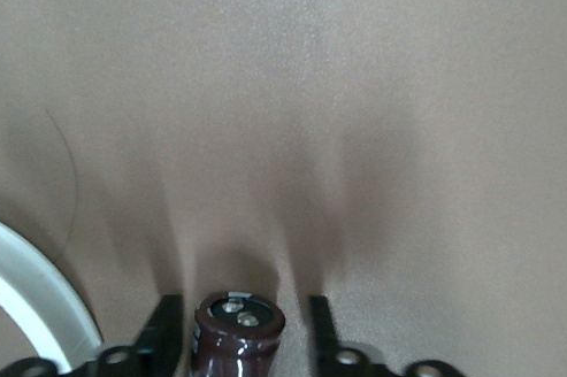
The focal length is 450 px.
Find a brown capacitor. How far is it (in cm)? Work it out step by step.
Pixel: (232, 358)
Edges: (191, 361), (268, 371)
Apparent size = sqrt((268 - 191)^2 + (371 - 361)^2) = 78 px
Actual size ≈ 2.4 cm
Depth = focal length * actual size / apparent size = 450 * 2.4 / 78 = 13.8 cm
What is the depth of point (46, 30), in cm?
15.0
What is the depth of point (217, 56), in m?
0.15
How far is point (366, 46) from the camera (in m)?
0.15
